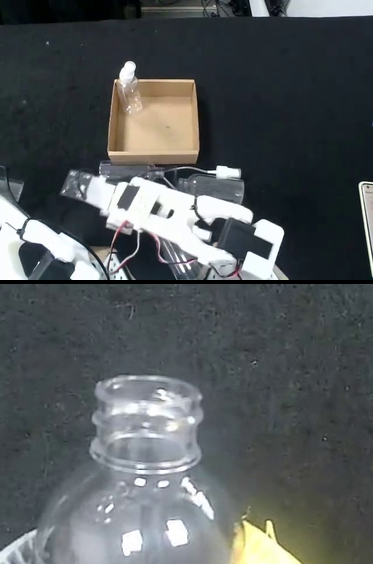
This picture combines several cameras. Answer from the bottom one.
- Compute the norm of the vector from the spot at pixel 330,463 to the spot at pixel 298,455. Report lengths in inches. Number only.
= 0.7
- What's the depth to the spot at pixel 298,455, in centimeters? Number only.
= 22.2
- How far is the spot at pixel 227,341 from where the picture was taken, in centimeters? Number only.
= 22.4
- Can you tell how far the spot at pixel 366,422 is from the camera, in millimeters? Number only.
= 241
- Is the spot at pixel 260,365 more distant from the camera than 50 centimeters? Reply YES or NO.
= NO.
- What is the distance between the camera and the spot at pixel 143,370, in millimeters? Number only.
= 212
